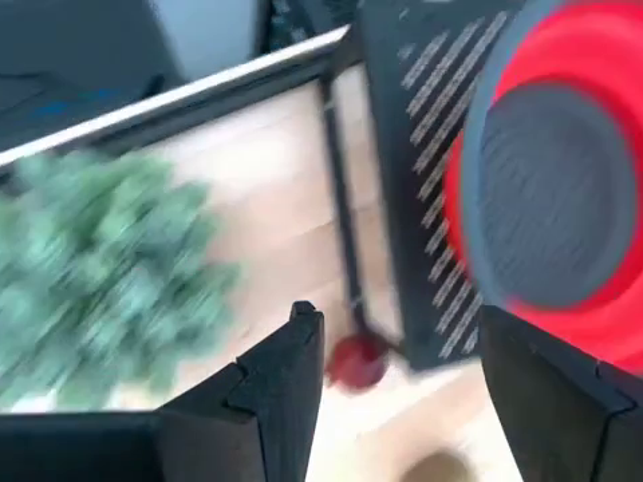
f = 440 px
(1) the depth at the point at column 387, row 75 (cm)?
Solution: Approximately 23.7 cm.
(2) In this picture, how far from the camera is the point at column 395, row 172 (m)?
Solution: Approximately 0.240 m.
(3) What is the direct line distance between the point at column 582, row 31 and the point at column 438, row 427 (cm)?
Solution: Approximately 34.5 cm.
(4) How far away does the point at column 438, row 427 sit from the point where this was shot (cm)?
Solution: Approximately 40.1 cm.
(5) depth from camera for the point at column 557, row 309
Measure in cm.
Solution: Approximately 25.2 cm.
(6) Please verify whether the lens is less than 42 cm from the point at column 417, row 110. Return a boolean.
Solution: True
